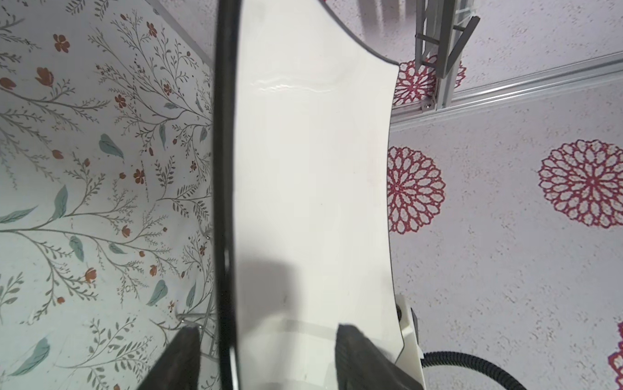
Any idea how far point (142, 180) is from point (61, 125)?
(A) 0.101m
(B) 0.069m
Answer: A
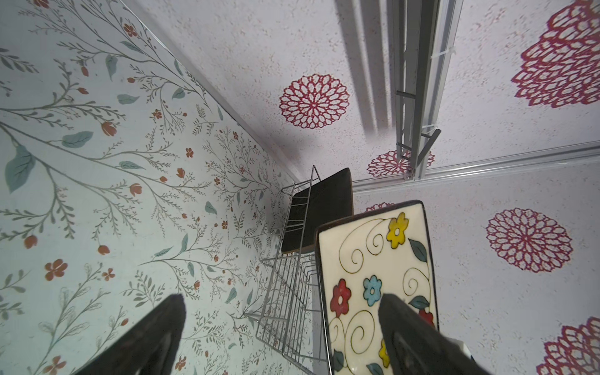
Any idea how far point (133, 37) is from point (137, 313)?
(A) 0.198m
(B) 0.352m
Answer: B
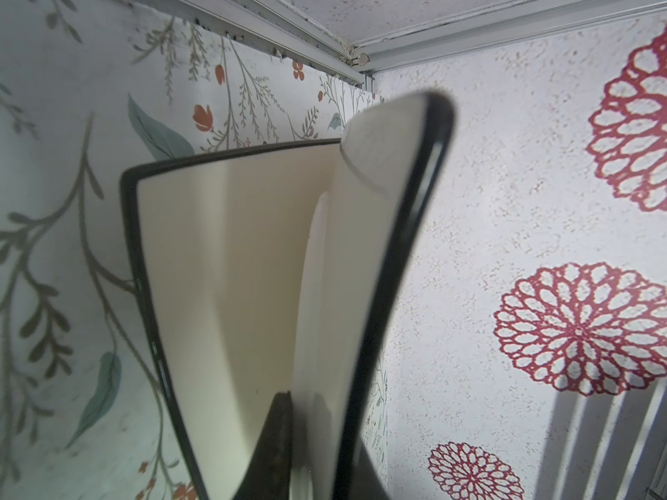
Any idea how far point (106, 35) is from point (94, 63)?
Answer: 0.011m.
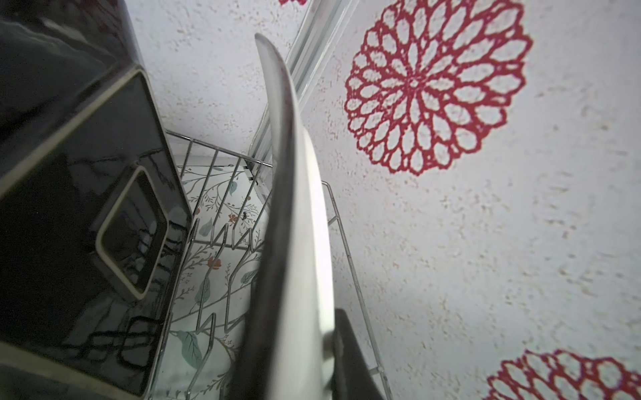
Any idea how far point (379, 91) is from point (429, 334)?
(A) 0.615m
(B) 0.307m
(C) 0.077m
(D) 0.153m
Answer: B
